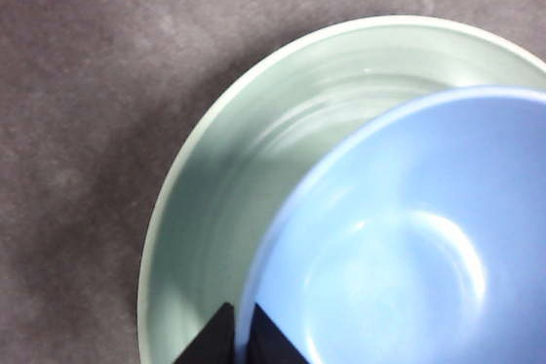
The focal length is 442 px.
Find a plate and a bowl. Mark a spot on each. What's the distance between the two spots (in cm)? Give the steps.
Plate: at (234, 180), depth ≈ 15.9 cm
Bowl: at (409, 287), depth ≈ 16.1 cm
Gap in the image plane ≈ 7.4 cm
Depth gap = 16.1 - 15.9 = 0.2 cm
Total distance = √(gap in the image plane² + depth gap²) = √(7.4² + 0.2²) = 7.4 cm
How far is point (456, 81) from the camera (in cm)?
17.1
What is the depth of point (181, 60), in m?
0.17
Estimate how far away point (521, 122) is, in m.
0.12
